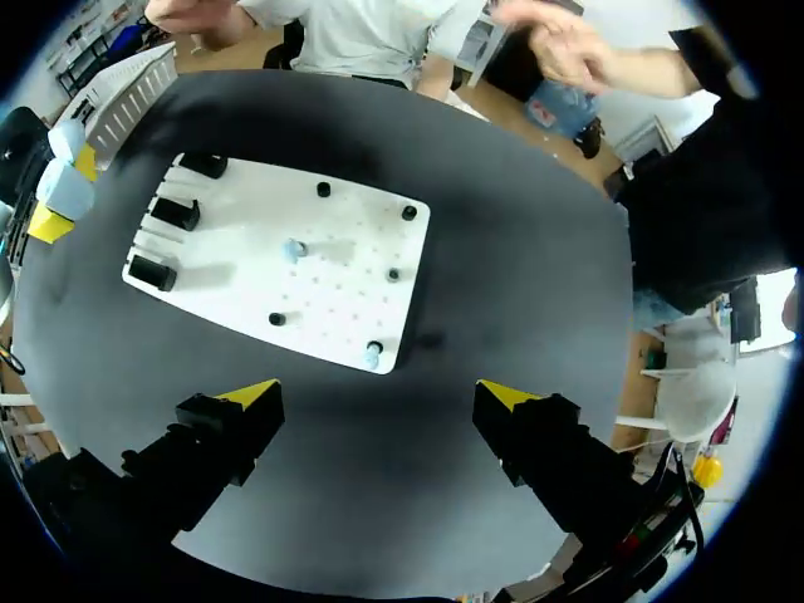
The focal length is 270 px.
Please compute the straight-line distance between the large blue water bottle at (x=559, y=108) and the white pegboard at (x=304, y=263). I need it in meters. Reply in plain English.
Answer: Estimated: 1.852 m.
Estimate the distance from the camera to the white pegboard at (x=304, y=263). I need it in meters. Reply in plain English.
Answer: Roughly 0.213 m from the viewpoint.
